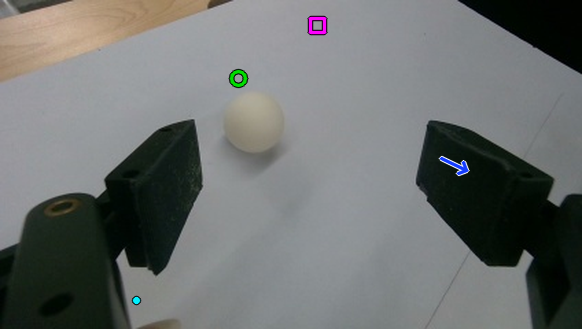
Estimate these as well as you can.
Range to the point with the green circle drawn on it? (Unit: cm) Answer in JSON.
{"answer_cm": 24.3}
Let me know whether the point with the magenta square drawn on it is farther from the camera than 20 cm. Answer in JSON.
{"answer": true}
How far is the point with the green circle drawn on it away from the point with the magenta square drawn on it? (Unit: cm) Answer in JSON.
{"answer_cm": 11.8}
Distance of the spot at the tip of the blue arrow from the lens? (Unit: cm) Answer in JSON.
{"answer_cm": 8.5}
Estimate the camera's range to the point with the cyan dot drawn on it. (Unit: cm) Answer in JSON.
{"answer_cm": 14.9}
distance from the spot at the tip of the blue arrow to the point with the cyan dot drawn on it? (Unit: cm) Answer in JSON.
{"answer_cm": 15.8}
